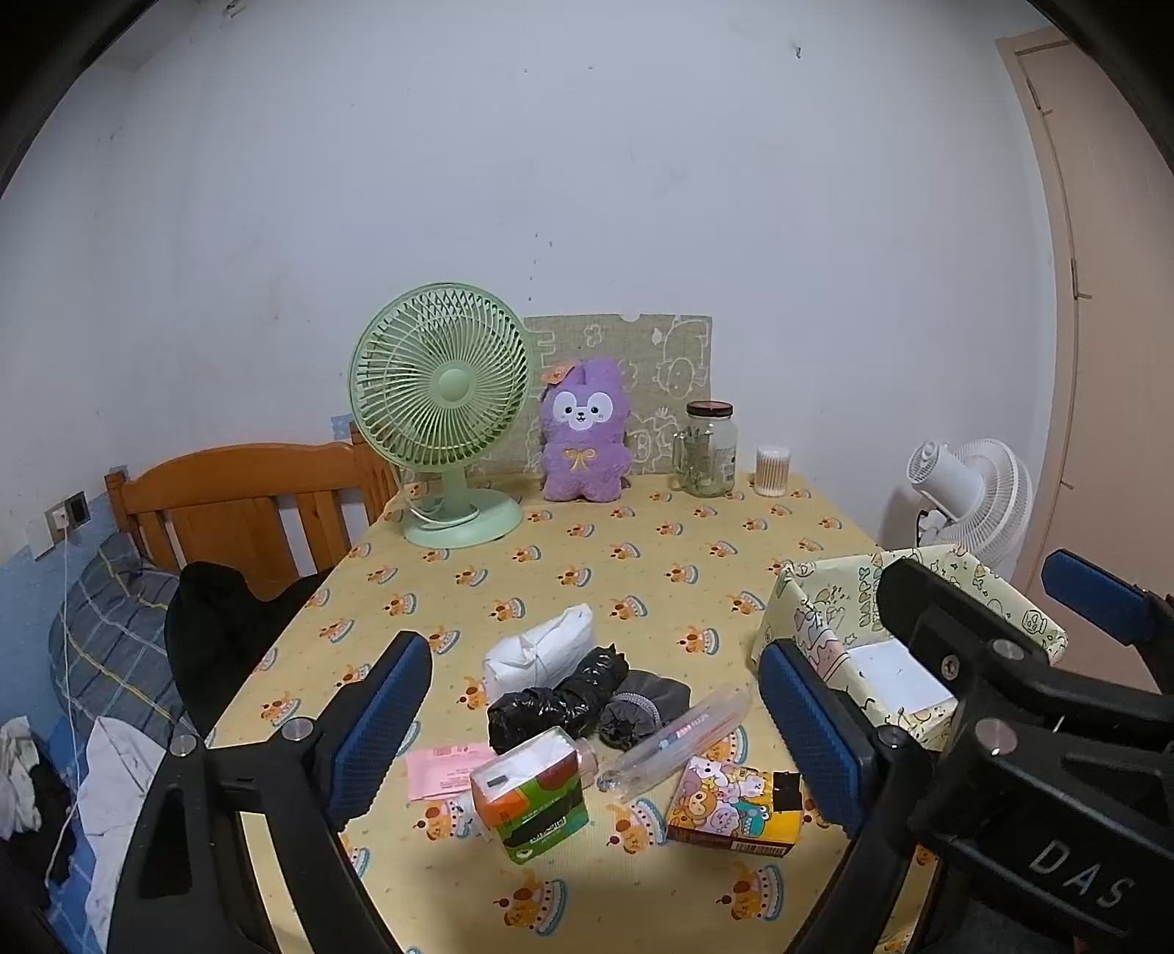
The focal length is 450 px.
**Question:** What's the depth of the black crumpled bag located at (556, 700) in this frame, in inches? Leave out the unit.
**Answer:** 10.2

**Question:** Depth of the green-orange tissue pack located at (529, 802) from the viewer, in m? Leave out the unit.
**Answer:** 0.181

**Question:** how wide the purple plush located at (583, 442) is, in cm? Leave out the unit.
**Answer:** 12.9

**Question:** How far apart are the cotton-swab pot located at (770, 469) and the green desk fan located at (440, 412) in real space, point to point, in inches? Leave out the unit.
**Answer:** 19.3

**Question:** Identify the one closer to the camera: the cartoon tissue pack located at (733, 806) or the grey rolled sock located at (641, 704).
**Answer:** cartoon tissue pack

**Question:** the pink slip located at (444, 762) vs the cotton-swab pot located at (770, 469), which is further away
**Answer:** cotton-swab pot

